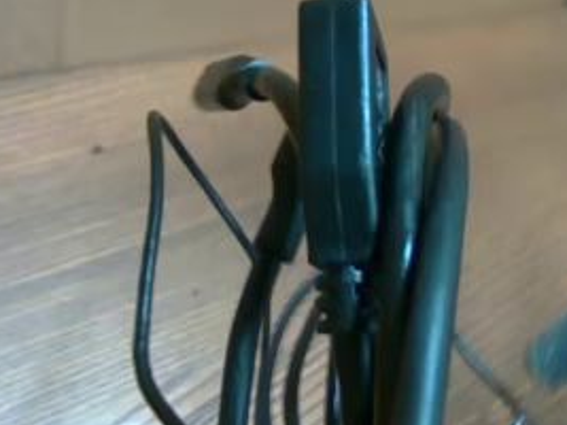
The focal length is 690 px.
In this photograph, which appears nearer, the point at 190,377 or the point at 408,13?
the point at 190,377

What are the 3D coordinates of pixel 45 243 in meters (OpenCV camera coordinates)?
(-0.150, 0.020, 0.471)

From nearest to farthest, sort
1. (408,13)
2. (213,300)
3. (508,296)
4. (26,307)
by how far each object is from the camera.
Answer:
1. (26,307)
2. (213,300)
3. (508,296)
4. (408,13)

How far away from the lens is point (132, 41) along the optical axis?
1.868 ft

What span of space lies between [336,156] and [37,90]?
1.641 ft

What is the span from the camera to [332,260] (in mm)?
83

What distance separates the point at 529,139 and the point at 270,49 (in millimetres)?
283

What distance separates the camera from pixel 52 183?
1.634 feet

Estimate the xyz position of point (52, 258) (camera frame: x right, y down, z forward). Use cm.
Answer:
(-14.5, 3.0, 46.6)

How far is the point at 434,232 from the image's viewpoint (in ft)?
0.256

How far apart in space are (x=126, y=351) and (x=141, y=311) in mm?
28

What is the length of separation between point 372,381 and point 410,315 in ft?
0.035

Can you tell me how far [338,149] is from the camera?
8.2 cm

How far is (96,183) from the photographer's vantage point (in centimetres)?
50.9

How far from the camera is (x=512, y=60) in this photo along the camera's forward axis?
0.776 metres

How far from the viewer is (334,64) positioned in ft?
0.274

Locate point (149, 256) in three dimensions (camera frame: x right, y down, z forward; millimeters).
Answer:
(-88, 30, 486)

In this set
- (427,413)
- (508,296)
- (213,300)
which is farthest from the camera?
(508,296)

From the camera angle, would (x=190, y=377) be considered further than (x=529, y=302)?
No

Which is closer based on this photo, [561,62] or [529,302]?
[529,302]

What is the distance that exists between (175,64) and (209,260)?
0.189 metres

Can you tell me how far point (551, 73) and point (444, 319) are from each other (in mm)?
798

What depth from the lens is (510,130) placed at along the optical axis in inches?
27.50
